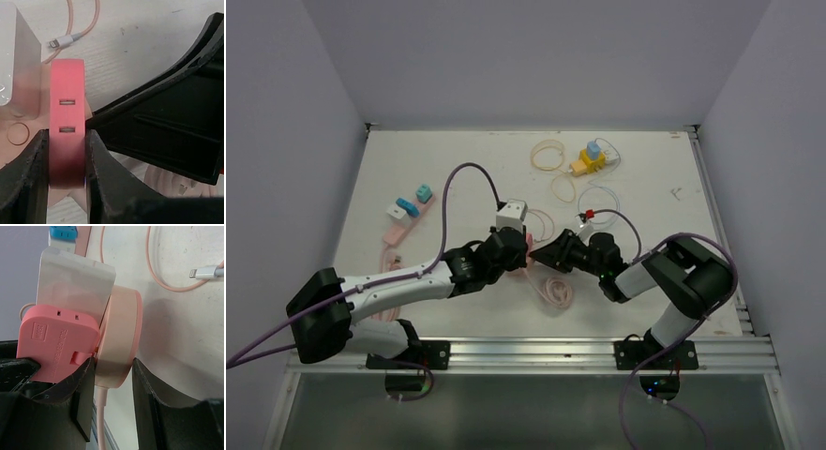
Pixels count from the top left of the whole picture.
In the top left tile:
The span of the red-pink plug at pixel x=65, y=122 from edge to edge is 16 mm.
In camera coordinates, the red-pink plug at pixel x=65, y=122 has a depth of 136 mm.
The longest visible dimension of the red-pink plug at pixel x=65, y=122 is 59 mm.
